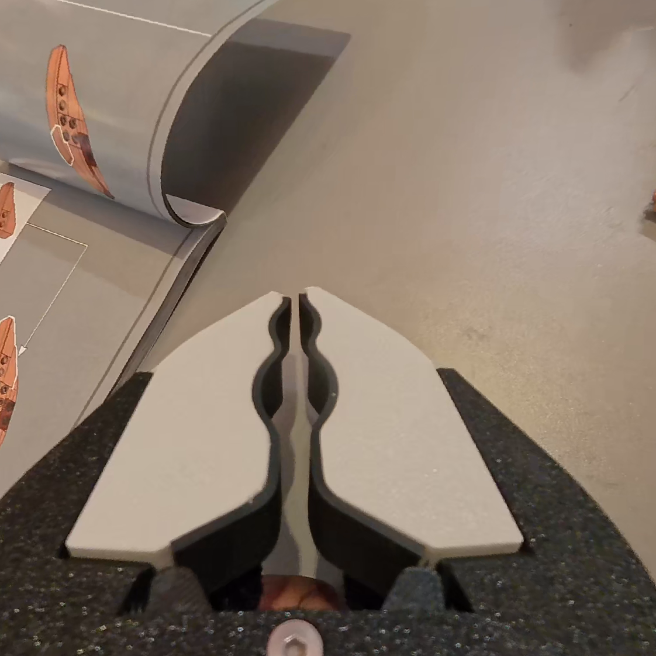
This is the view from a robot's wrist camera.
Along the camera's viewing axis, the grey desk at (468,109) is 0.20 m out.
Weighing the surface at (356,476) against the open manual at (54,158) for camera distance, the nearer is the surface at (356,476).
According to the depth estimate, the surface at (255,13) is 0.17 m from the camera.
